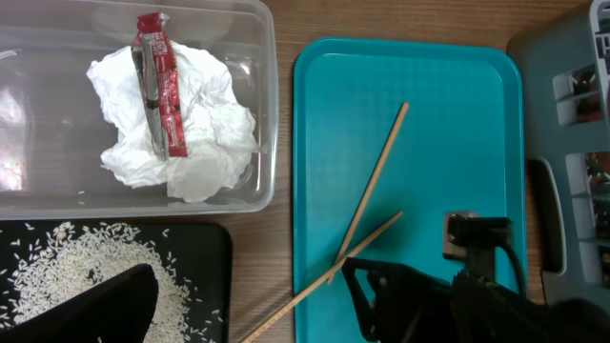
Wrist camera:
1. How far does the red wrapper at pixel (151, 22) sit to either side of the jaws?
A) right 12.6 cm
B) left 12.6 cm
B) left 12.6 cm
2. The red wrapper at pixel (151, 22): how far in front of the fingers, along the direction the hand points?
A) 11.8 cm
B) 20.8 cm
B) 20.8 cm
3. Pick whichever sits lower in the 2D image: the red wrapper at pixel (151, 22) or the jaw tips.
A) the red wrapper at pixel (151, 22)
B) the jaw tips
B) the jaw tips
